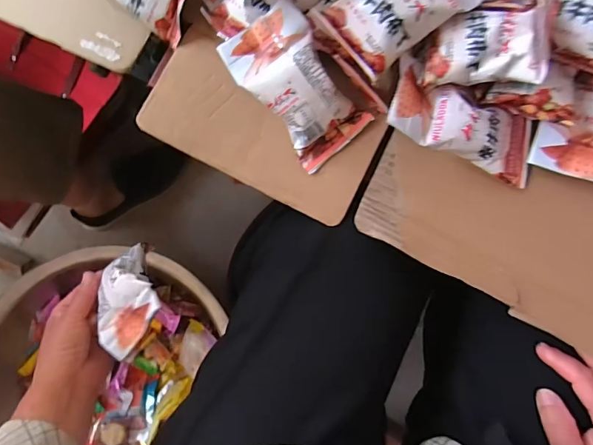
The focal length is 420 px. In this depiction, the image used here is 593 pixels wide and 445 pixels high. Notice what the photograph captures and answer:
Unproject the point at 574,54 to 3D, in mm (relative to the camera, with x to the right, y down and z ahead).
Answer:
(219, -133, 326)

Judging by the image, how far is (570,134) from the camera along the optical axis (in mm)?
365

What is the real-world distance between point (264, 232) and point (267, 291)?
0.09m

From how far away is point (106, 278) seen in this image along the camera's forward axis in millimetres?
458

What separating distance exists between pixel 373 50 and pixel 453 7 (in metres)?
0.07

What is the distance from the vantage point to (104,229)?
838 mm

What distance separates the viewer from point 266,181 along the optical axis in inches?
15.23

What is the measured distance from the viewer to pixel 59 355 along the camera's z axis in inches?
16.89

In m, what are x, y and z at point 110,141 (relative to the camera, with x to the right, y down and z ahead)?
(-0.338, -0.149, 0.734)

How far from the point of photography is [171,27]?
1.286 feet

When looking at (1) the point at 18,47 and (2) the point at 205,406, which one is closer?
(2) the point at 205,406

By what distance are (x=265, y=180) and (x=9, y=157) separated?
1.149 feet

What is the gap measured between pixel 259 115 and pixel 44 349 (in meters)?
0.33

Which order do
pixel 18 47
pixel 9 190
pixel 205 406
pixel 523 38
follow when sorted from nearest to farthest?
1. pixel 523 38
2. pixel 205 406
3. pixel 9 190
4. pixel 18 47

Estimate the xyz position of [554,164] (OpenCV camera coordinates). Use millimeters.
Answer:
(227, -53, 372)

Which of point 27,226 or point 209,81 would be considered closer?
point 209,81

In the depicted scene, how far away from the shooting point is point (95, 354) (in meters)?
0.45

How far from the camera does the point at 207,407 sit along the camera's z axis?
14.73 inches

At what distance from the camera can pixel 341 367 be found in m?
0.37

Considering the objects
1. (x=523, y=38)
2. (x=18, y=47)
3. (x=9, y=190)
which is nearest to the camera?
(x=523, y=38)

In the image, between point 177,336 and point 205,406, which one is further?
point 177,336

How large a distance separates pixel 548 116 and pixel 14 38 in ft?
2.69

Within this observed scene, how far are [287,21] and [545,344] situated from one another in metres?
0.36
